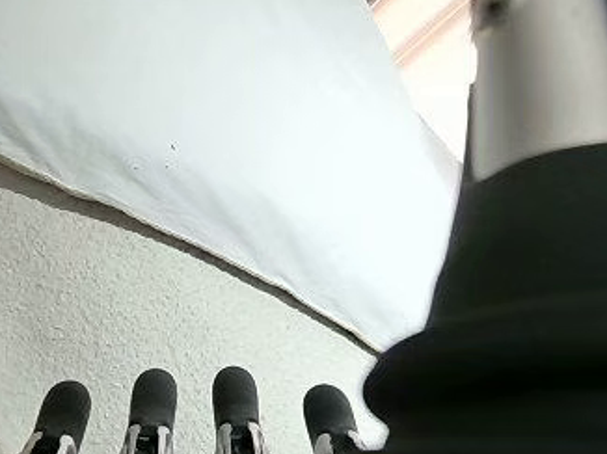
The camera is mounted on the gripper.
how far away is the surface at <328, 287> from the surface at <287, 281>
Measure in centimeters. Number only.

4.3

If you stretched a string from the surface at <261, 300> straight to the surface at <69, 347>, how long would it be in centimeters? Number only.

15.7

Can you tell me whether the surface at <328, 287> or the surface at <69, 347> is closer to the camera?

surface at <69, 347>

